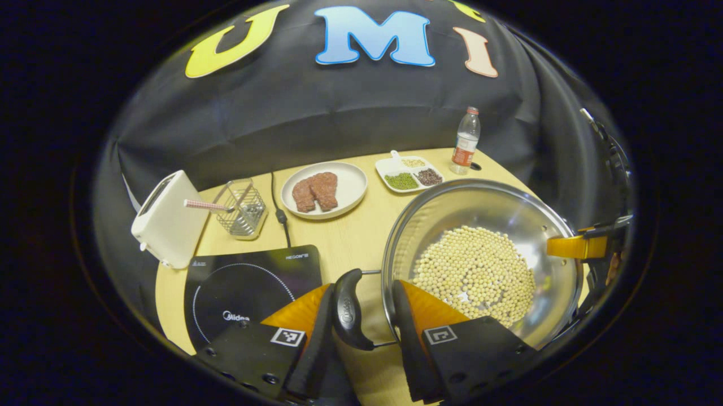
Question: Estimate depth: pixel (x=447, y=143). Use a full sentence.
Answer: Pixel (x=447, y=143) lies at roughly 61.7 centimetres from the camera.

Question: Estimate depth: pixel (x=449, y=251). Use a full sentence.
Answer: Pixel (x=449, y=251) lies at roughly 20.9 centimetres from the camera.

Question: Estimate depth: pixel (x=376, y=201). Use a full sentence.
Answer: Pixel (x=376, y=201) lies at roughly 41.8 centimetres from the camera.

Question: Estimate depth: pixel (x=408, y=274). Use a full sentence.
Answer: Pixel (x=408, y=274) lies at roughly 18.6 centimetres from the camera.

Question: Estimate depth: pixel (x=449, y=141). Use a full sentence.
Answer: Pixel (x=449, y=141) lies at roughly 61.2 centimetres from the camera.

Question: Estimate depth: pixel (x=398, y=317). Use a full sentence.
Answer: Pixel (x=398, y=317) lies at roughly 8.9 centimetres from the camera.

